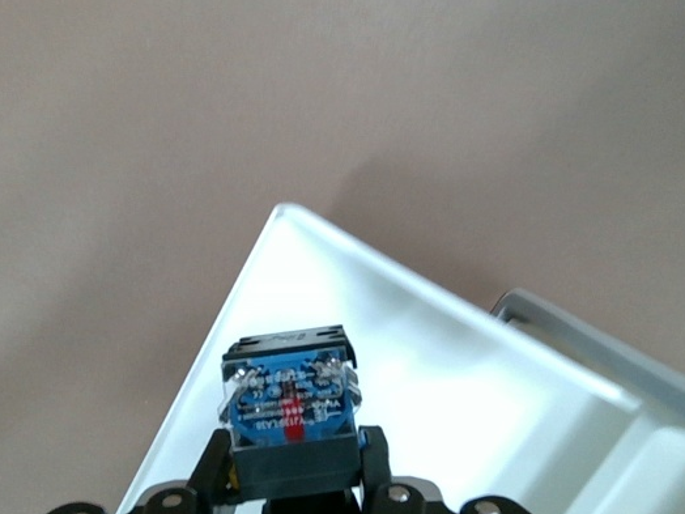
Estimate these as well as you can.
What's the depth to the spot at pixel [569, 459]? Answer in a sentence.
The depth of the spot at pixel [569, 459] is 293 millimetres.
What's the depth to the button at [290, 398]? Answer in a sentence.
The depth of the button at [290, 398] is 138 millimetres.
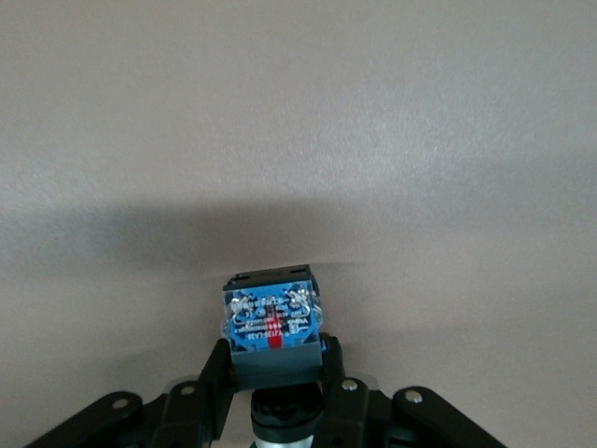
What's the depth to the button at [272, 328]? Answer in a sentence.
The depth of the button at [272, 328] is 137 millimetres.
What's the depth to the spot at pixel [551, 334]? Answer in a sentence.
The depth of the spot at pixel [551, 334] is 164 millimetres.
